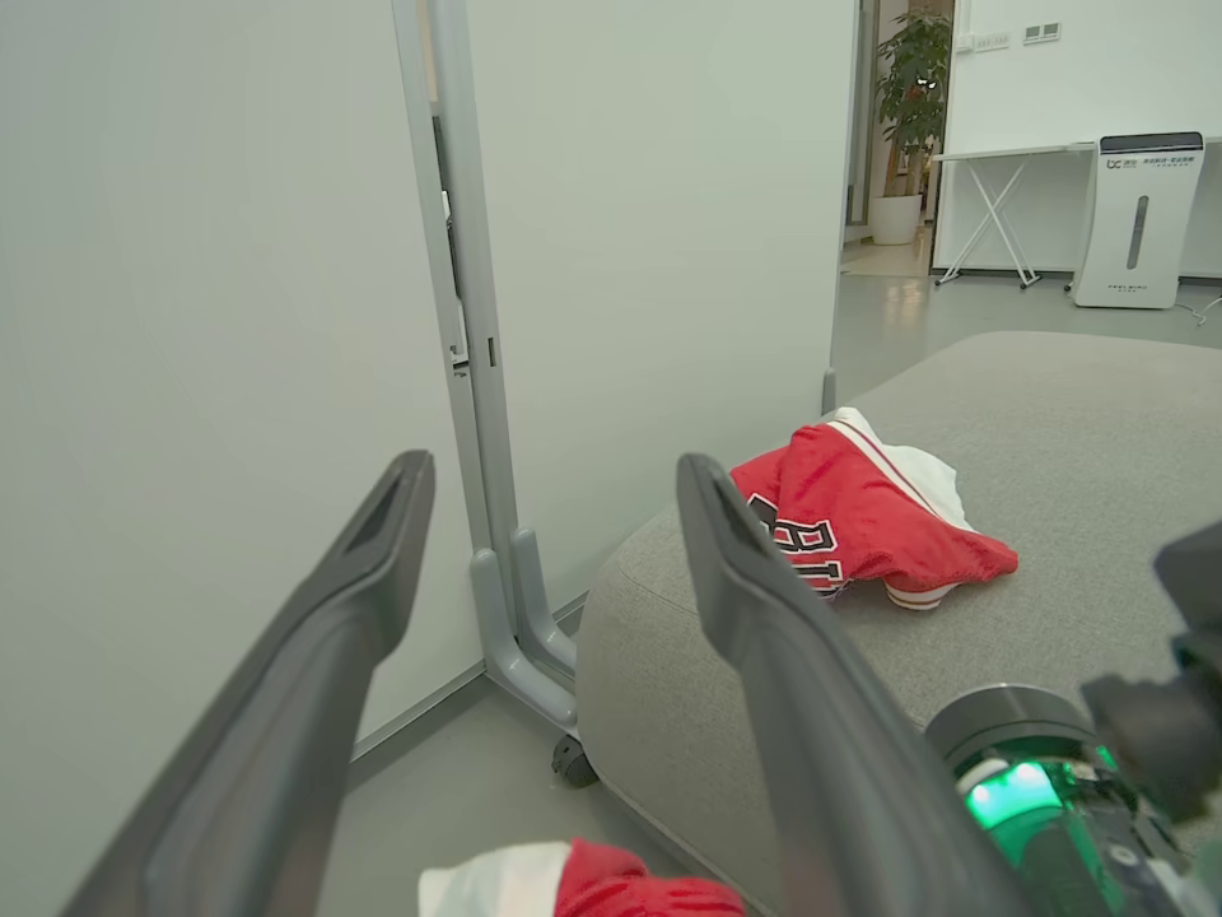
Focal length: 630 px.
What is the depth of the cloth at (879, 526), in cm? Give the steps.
Physical size ≈ 15.1 cm
Edges: (805, 427), (937, 604)
Size in pixels = √((937 - 805)² + (604 - 427)²) = 221 px
Depth = focal length × physical size / size in pixels = 630 × 15.1 / 221 = 43.0 cm
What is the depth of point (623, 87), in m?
0.791
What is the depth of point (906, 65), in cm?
385.1
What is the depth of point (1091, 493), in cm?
52.1
